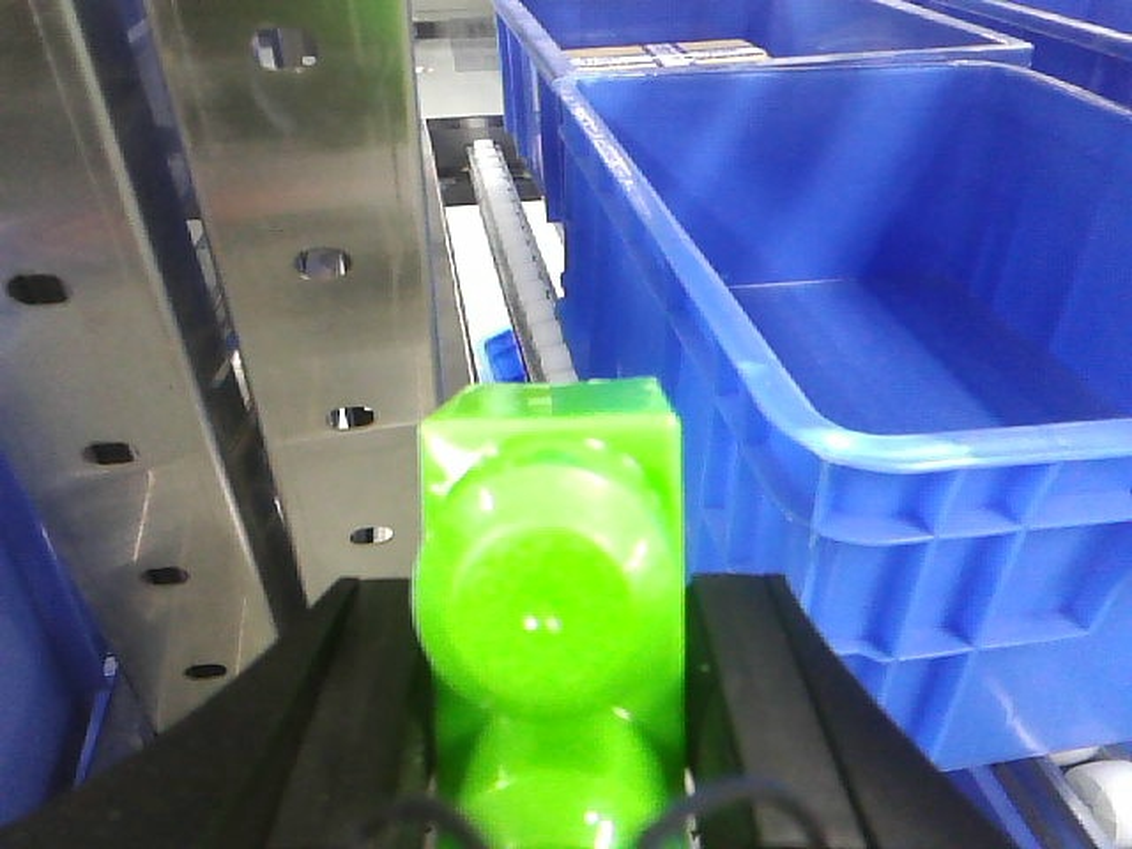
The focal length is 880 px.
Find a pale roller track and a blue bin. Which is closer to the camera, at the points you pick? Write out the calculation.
Pale roller track: pixel (513, 248), depth: about 80.0 cm
Blue bin: pixel (832, 443), depth: about 22.4 cm
Depths: 22.4 < 80.0
Closer: blue bin
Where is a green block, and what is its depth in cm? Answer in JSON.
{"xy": [549, 584], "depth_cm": 9.0}
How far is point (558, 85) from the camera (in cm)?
54.0
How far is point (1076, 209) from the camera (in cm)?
53.7
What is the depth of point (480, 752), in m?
0.099
